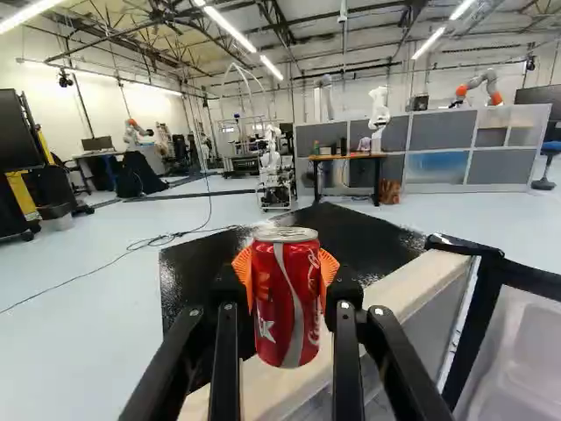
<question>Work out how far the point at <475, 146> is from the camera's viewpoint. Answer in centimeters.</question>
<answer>296.1cm, roughly.</answer>
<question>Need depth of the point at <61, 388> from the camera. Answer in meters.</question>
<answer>Roughly 0.874m.</answer>
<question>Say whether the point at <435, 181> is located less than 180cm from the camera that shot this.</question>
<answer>No</answer>
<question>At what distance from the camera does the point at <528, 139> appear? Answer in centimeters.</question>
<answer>Its depth is about 279.1cm.</answer>
